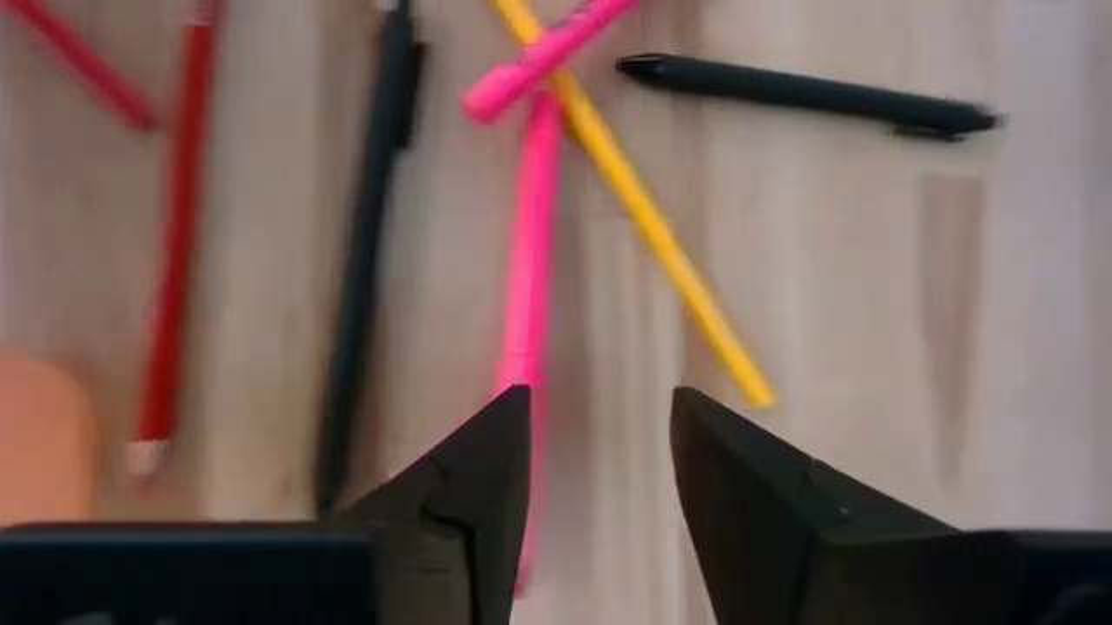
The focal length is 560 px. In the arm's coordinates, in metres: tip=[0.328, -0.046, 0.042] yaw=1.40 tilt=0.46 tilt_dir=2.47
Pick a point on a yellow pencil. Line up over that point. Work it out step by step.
Yellow pencil: at (584, 118)
Where the gripper would land: (549, 392)
Error right in the image ~ 0.010 m
Error up in the image ~ 0.080 m
Image right, in the arm's axes = (cos(yaw), sin(yaw)) = (cos(1.40), sin(1.40)) = (0.170, 0.985)
Image up, in the arm's axes = (-sin(yaw), cos(yaw)) = (-0.985, 0.170)
Move = error right * image right + error up * image up = 0.010 * (0.170, 0.985) + 0.080 * (-0.985, 0.170) = (-0.077, 0.023) m
Goal = tip + move = (0.328, -0.046) + (-0.077, 0.023) = (0.251, -0.023) m
Distance to move = sqrt((-0.077)**2 + 0.023**2) = 0.080 m
Lined up before the move (within 0.02 m)? 0.080 >= 0.02, so no
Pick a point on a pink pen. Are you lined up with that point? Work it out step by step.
Pink pen: at (511, 78)
Where the gripper would land: (549, 392)
Error right in the image ~ -0.014 m
Error up in the image ~ 0.085 m
Image right, in the arm's axes = (cos(yaw), sin(yaw)) = (cos(1.40), sin(1.40)) = (0.170, 0.985)
Image up, in the arm's axes = (-sin(yaw), cos(yaw)) = (-0.985, 0.170)
Move = error right * image right + error up * image up = -0.014 * (0.170, 0.985) + 0.085 * (-0.985, 0.170) = (-0.086, 0.001) m
Goal = tip + move = (0.328, -0.046) + (-0.086, 0.001) = (0.242, -0.045) m
Distance to move = sqrt((-0.086)**2 + 0.001**2) = 0.086 m
Lined up (within 0.02 m)? 0.086 >= 0.02, so no
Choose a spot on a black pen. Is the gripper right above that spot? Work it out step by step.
Black pen: at (935, 118)
Where the gripper would land: (549, 392)
Error right in the image ~ 0.135 m
Error up in the image ~ 0.091 m
Image right, in the arm's axes = (cos(yaw), sin(yaw)) = (cos(1.40), sin(1.40)) = (0.170, 0.985)
Image up, in the arm's axes = (-sin(yaw), cos(yaw)) = (-0.985, 0.170)
Move = error right * image right + error up * image up = 0.135 * (0.170, 0.985) + 0.091 * (-0.985, 0.170) = (-0.067, 0.148) m
Goal = tip + move = (0.328, -0.046) + (-0.067, 0.148) = (0.261, 0.102) m
Distance to move = sqrt((-0.067)**2 + 0.148**2) = 0.162 m
Lined up (within 0.02 m)? 0.162 >= 0.02, so no
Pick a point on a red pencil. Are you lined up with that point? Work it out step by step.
Red pencil: at (160, 393)
Where the gripper would land: (549, 392)
Error right in the image ~ -0.099 m
Error up in the image ~ 0.001 m
Image right, in the arm's axes = (cos(yaw), sin(yaw)) = (cos(1.40), sin(1.40)) = (0.170, 0.985)
Image up, in the arm's axes = (-sin(yaw), cos(yaw)) = (-0.985, 0.170)
Move = error right * image right + error up * image up = -0.099 * (0.170, 0.985) + 0.001 * (-0.985, 0.170) = (-0.018, -0.097) m
Goal = tip + move = (0.328, -0.046) + (-0.018, -0.097) = (0.310, -0.143) m
Distance to move = sqrt((-0.018)**2 + (-0.097)**2) = 0.099 m
Lined up (within 0.02 m)? 0.099 >= 0.02, so no
